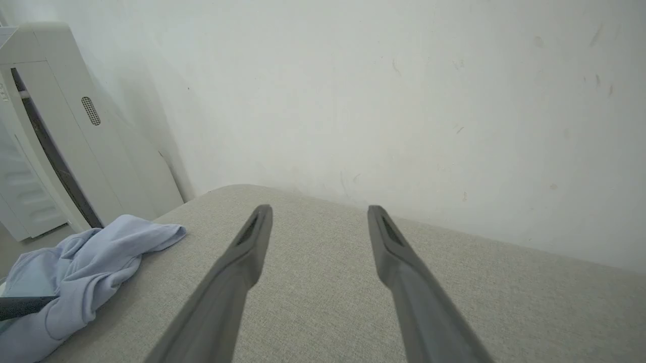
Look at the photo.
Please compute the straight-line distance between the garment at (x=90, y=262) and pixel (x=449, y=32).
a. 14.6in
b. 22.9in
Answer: b.
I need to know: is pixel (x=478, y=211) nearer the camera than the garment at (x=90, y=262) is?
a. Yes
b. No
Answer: b.
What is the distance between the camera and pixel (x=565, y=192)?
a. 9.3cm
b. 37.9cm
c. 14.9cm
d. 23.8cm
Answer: b.
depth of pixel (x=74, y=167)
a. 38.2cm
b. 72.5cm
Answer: b.
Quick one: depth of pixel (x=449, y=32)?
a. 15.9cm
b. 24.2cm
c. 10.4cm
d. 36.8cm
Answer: d.
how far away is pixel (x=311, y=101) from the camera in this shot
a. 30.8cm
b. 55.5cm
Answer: b.
